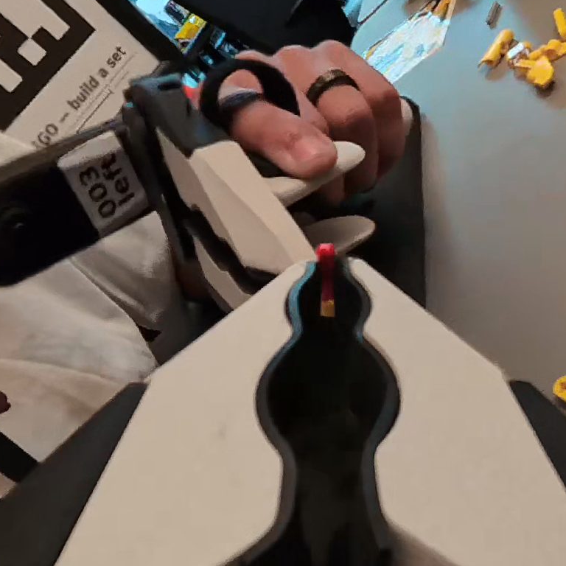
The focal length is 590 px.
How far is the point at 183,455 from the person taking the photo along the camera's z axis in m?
0.082

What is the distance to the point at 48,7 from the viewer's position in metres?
0.653

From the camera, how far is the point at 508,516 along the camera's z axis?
0.069 meters

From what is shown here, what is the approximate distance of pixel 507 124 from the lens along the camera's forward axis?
313 mm

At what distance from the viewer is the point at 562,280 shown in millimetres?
211

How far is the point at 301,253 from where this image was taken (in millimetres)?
161

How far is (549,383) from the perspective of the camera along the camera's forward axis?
18.7 cm

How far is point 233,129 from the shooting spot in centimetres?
21.1
